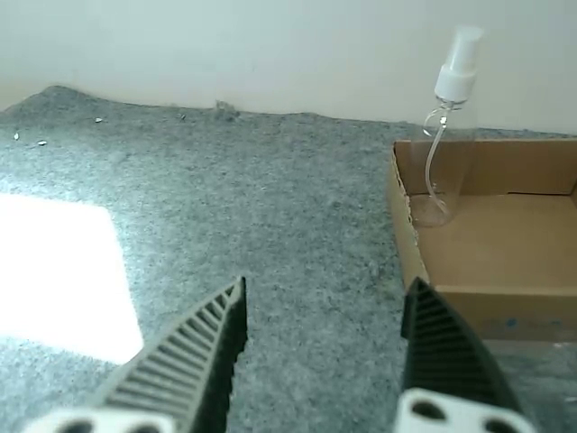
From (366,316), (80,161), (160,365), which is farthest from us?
(80,161)

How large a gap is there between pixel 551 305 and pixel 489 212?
0.170 m

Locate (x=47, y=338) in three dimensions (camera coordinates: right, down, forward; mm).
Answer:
(-188, 93, 319)

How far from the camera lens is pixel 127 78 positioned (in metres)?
0.650

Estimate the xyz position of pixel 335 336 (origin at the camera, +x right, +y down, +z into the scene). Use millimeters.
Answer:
(37, 89, 310)

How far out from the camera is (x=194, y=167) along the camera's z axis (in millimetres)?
494

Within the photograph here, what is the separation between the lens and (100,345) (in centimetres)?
31.2

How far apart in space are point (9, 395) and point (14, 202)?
24.5cm

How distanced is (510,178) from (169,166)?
38.1cm

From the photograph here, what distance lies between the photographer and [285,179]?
467 mm

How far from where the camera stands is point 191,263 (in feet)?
1.226

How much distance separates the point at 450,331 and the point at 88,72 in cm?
71.7

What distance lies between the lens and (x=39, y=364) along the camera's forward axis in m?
0.302

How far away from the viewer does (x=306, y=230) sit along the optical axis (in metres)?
0.402

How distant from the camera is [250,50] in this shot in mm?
578

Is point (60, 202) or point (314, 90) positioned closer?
point (60, 202)

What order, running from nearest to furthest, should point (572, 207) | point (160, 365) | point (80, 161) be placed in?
point (160, 365), point (572, 207), point (80, 161)

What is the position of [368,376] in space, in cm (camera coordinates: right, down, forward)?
(5.6, 10.9, 28.5)

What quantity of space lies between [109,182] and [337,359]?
336 mm

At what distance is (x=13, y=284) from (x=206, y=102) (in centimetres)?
39.3

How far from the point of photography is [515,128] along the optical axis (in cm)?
56.4

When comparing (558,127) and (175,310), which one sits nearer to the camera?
(175,310)

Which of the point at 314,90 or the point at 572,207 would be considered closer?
the point at 572,207
